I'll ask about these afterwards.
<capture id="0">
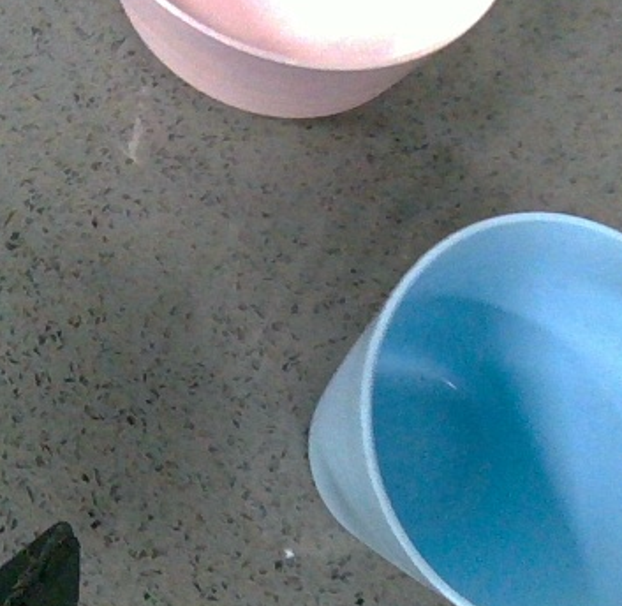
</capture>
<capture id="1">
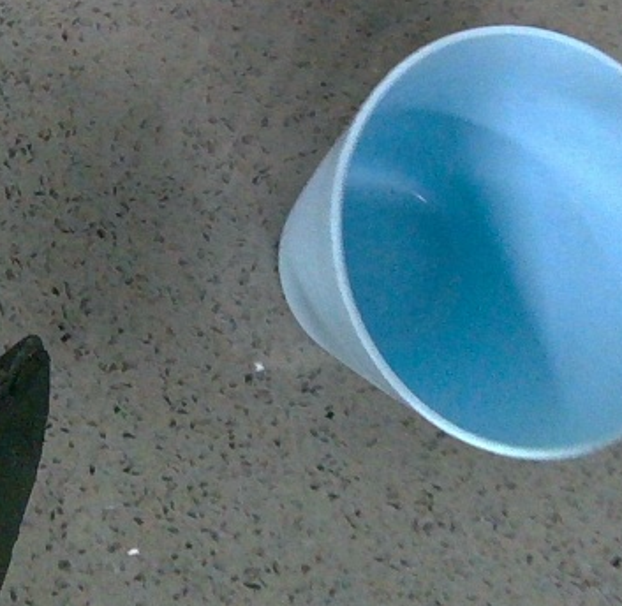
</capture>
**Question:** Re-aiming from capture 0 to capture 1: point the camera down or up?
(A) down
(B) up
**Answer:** A

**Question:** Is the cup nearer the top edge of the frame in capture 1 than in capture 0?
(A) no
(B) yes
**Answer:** B

